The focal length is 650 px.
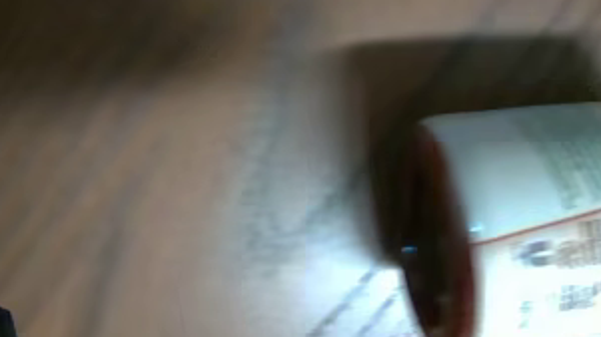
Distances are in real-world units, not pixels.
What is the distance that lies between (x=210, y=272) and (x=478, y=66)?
0.350ft

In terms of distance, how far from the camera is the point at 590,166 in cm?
15.1

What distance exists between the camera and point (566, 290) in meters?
0.148

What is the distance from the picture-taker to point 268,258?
0.209 m

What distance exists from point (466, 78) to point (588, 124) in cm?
5.2

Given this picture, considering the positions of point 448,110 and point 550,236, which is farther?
point 448,110

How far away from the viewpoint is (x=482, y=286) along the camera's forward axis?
0.147 m

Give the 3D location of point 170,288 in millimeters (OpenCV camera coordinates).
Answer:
(-41, 37, 207)

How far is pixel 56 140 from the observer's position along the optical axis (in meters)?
0.193

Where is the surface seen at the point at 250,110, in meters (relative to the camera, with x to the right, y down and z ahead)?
(-0.015, -0.018, 0.198)

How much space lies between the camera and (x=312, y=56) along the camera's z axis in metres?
0.197

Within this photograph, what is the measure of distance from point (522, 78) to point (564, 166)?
0.063 meters

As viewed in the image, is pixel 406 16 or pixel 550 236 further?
pixel 406 16

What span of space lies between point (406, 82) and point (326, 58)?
2.6cm

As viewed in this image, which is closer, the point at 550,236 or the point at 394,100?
the point at 550,236

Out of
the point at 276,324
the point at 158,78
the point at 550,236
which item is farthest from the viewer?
the point at 276,324

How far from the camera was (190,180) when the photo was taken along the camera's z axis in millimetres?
201

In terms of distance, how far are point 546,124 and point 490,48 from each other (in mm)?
51

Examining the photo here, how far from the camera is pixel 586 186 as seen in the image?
0.490ft

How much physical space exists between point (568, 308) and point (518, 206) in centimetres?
2.6

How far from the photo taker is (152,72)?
19.2 cm

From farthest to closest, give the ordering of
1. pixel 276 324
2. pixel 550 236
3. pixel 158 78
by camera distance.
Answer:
pixel 276 324
pixel 158 78
pixel 550 236

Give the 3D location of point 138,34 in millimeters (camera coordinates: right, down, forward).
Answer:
(-47, -40, 189)
